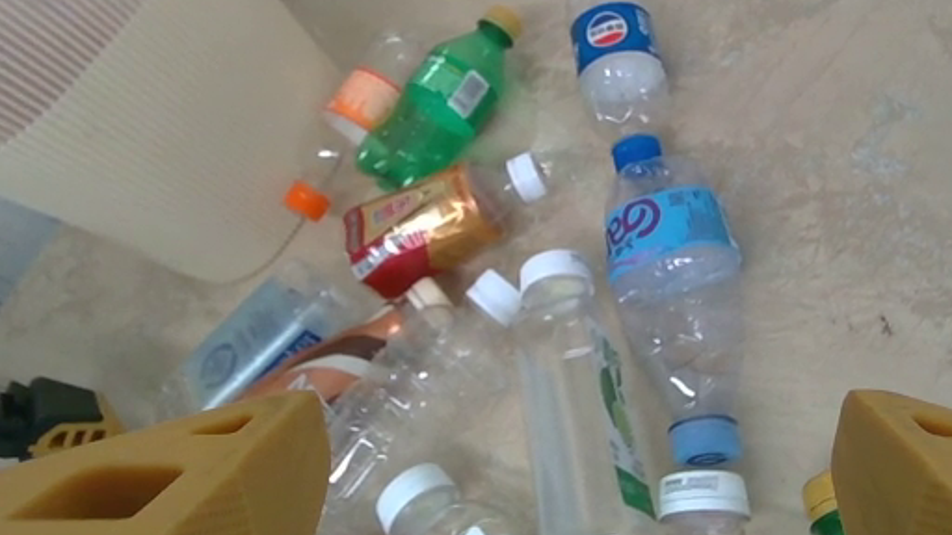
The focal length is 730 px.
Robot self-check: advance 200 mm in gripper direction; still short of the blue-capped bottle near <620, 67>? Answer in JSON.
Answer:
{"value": true}
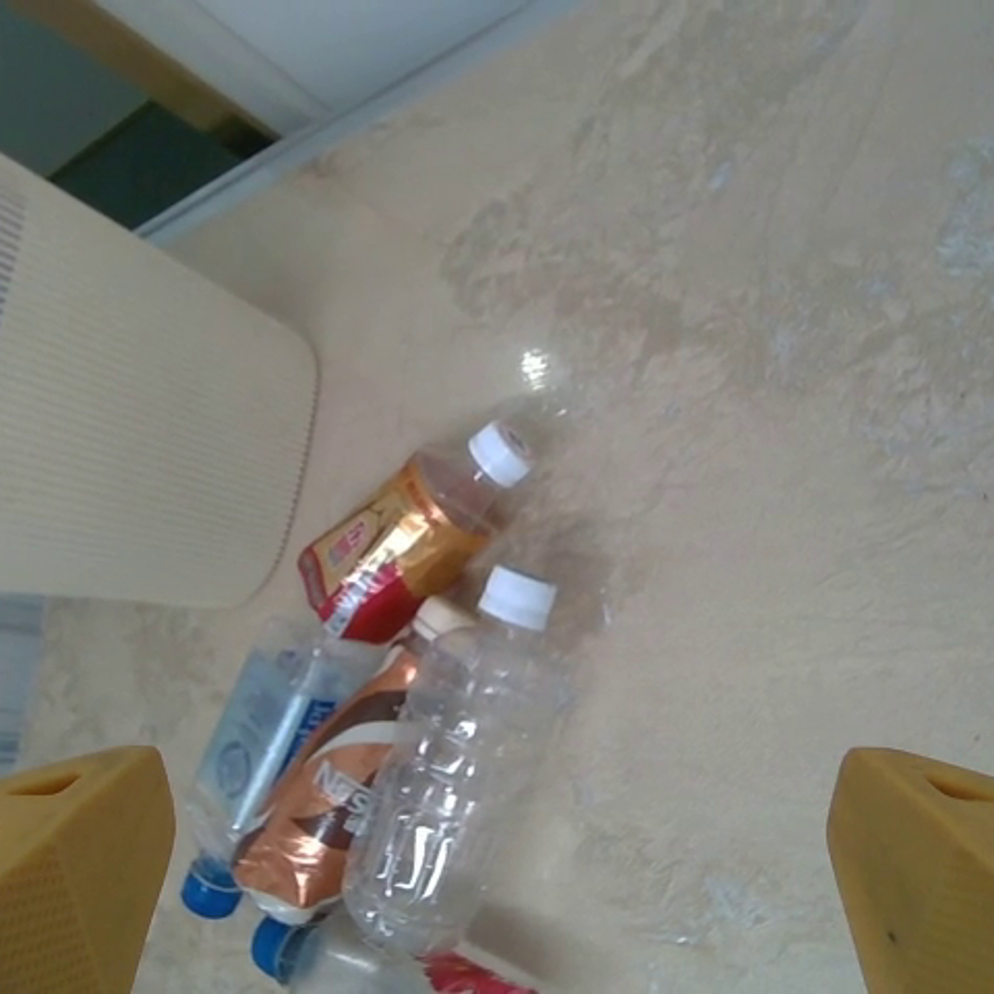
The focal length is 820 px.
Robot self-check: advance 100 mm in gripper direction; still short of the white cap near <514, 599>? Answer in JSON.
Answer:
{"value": true}
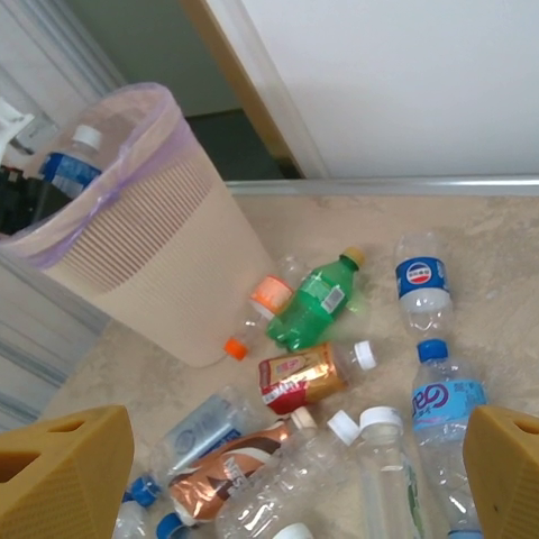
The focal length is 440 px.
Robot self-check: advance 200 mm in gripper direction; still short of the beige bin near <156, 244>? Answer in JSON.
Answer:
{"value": true}
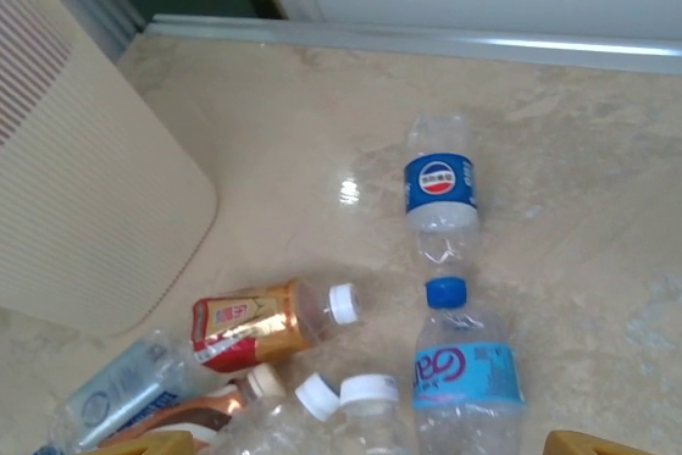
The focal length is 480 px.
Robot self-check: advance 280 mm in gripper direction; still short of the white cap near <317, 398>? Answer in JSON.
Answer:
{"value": false}
